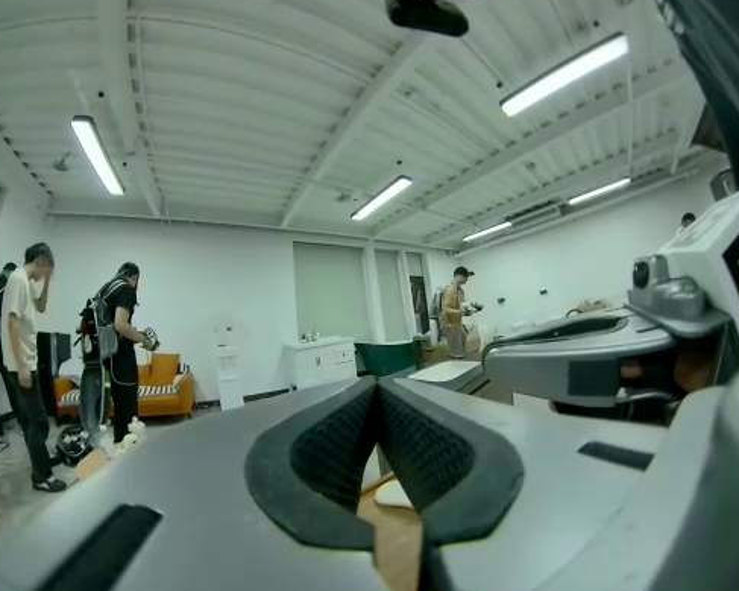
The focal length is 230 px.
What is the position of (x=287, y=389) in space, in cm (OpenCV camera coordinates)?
(-124.1, 145.2, 333.9)

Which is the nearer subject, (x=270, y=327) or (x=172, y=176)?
(x=172, y=176)

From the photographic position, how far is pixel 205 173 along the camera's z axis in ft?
6.979

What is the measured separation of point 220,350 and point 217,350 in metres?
0.040

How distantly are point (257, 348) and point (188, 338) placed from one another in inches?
37.86

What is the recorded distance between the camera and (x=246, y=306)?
317.7 cm

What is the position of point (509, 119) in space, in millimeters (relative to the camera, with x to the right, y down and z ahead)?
(1447, -1780, 1738)

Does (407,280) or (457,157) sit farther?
(407,280)

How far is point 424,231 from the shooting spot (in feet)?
16.622

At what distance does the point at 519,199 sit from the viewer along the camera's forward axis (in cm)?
358.4

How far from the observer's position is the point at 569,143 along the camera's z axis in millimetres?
2017

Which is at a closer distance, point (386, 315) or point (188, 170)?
point (188, 170)

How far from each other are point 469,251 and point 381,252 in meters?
2.303

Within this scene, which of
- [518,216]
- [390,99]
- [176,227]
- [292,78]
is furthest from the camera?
[518,216]

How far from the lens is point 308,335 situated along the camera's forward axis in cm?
366.4

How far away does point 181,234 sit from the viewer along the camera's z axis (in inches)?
106.82

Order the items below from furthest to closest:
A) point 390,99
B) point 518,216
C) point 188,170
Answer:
point 518,216 → point 188,170 → point 390,99

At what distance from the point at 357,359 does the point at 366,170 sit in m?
2.981

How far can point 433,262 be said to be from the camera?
214.66 inches

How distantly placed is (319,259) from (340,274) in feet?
1.649

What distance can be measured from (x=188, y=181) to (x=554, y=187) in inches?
215.79

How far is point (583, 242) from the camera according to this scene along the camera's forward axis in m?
3.790

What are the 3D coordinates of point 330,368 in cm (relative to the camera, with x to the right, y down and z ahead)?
(-57.8, 108.0, 333.9)
